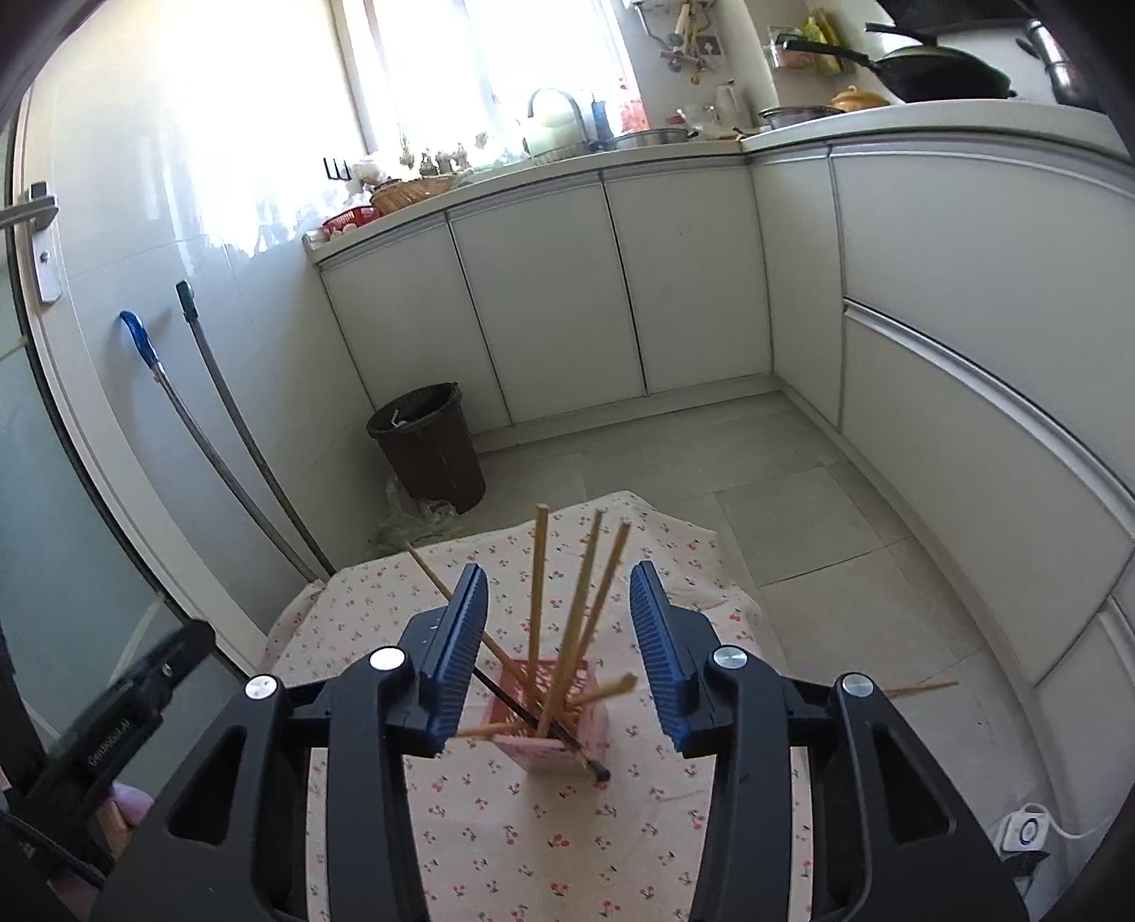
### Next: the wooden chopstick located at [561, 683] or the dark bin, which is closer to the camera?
wooden chopstick

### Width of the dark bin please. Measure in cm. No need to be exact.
21

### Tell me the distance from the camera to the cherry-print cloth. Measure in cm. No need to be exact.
25

